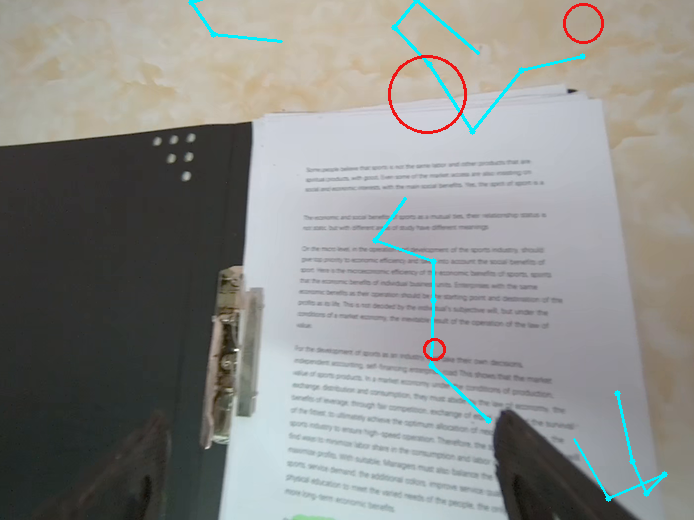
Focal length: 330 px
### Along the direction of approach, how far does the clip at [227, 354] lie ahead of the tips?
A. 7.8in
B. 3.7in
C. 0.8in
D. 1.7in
B.

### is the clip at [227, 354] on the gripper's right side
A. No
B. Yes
A.

